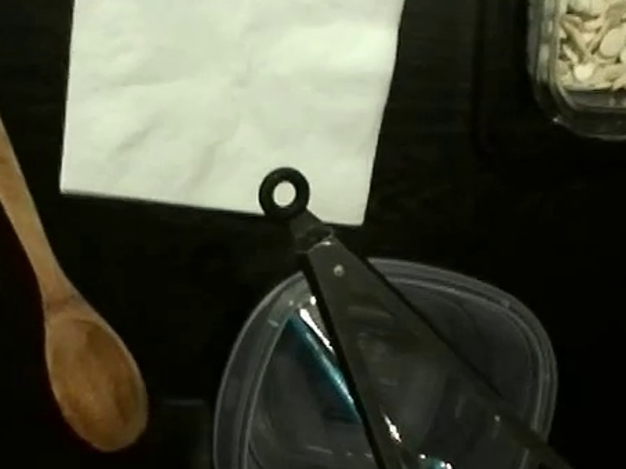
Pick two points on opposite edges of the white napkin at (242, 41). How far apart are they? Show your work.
Real size: about 16.8 cm
Edges: (72, 20), (394, 61)
Size in the image = sqrt((394 - 72)^2 + (61 - 20)^2) = 325 px
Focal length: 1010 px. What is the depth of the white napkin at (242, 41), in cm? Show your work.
Distance from the camera = focal length * real size / size in the image = 1010 * 16.8 / 325 = 52.2 cm
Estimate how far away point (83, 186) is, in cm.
52.4
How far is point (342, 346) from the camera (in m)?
0.46
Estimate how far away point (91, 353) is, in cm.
53.7
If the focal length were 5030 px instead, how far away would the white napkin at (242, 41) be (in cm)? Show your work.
Distance from the camera = focal length * real size / size in the image = 5030 * 16.8 / 325 = 260.0 cm
